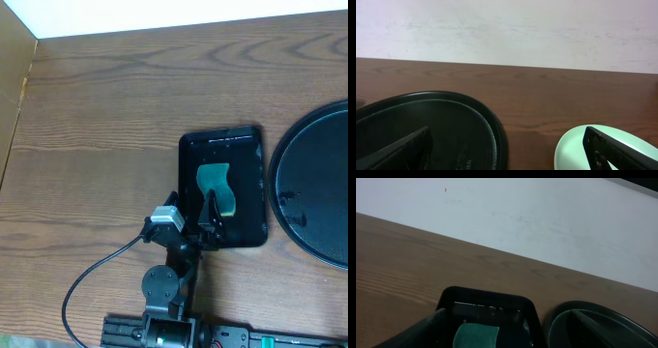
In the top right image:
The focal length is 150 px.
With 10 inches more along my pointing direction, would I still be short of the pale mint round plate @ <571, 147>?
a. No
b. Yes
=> a
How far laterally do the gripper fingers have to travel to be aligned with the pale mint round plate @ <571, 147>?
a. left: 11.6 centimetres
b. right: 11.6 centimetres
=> b
